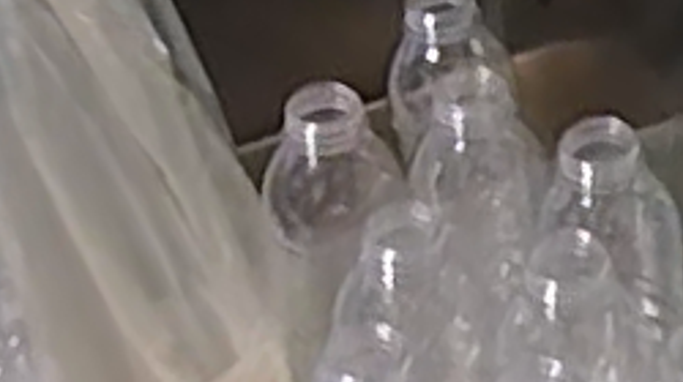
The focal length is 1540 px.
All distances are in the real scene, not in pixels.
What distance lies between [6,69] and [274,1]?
0.487 m

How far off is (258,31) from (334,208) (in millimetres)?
750

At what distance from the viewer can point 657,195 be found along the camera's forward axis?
584 mm

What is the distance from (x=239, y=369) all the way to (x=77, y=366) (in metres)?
0.139

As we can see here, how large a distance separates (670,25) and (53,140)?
1.596 ft

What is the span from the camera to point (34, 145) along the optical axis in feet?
2.831

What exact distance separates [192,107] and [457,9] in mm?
213

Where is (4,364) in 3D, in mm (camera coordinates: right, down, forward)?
(-175, 90, 835)

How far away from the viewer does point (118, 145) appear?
32.30 inches

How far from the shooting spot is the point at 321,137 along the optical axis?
1.986 feet

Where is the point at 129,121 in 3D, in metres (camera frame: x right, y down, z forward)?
(-0.110, -0.037, 0.816)

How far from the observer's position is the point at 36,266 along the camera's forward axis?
834 millimetres

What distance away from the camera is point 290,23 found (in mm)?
1356

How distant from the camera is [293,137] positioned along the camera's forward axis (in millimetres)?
610

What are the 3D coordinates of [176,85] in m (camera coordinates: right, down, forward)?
(-0.086, -0.055, 0.817)

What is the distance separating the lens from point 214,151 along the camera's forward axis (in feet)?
2.557

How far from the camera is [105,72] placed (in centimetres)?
83.8
